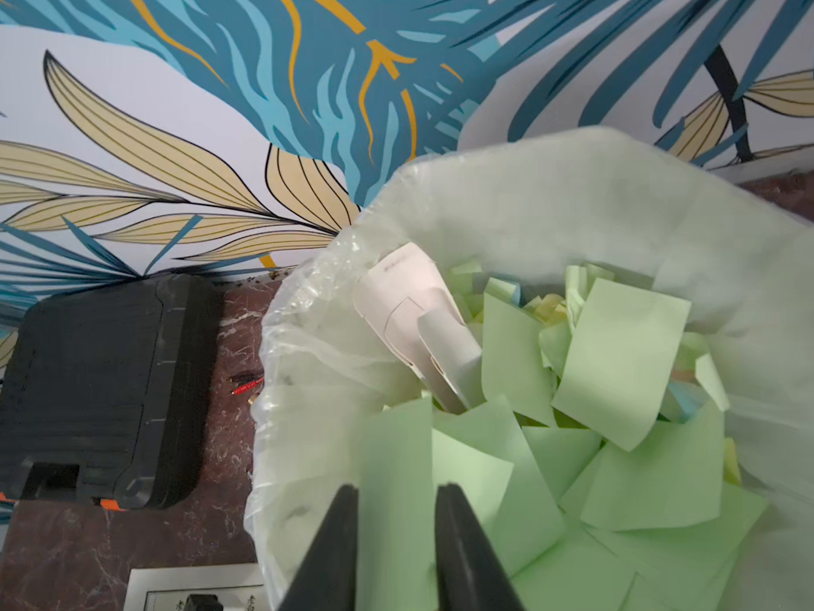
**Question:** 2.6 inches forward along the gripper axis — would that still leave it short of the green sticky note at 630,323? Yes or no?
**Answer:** yes

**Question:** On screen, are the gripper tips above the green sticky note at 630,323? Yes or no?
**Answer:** no

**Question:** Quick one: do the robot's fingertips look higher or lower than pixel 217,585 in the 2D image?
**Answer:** higher

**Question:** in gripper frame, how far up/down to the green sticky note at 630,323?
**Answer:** down by 0.9 inches

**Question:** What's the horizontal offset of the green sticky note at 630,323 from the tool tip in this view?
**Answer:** right by 4.7 inches

